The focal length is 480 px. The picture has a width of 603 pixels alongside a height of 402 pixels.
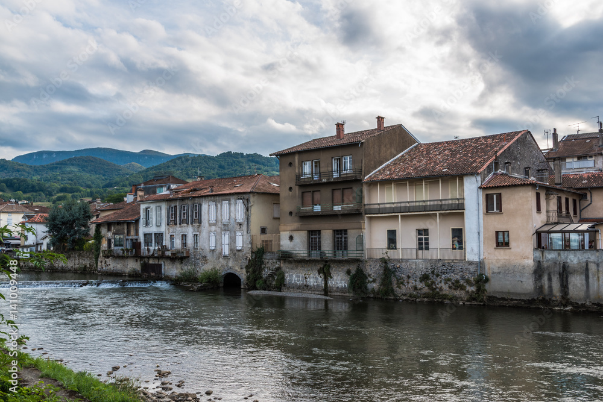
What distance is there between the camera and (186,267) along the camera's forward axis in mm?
49094

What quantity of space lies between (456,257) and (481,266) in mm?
1952

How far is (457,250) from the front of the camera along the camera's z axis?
109ft

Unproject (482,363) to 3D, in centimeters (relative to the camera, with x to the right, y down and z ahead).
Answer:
(703, 634, 1886)

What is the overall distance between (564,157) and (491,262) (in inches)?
1264

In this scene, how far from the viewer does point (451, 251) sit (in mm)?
33781

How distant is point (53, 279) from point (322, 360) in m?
42.5

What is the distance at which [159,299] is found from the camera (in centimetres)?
3741

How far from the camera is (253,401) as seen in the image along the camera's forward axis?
1483 cm

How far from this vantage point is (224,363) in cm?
1936

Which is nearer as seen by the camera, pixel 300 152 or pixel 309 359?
pixel 309 359

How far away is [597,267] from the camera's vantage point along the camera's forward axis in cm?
2803

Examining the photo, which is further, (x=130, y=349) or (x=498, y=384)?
(x=130, y=349)

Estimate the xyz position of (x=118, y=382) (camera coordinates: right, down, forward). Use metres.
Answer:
(-5.99, 5.94, 15.85)

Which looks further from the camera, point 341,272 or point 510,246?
point 341,272

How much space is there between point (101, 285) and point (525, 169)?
38279mm

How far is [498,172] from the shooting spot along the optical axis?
3391 centimetres

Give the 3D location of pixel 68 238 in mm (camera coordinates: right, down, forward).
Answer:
(-32792, 5345, 68125)

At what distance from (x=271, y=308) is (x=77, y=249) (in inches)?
1828

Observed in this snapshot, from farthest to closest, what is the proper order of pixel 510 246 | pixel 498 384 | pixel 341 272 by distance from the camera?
pixel 341 272
pixel 510 246
pixel 498 384

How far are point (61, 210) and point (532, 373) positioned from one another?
2603 inches

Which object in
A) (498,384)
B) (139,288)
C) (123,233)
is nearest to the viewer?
(498,384)

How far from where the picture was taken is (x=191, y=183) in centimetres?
5669
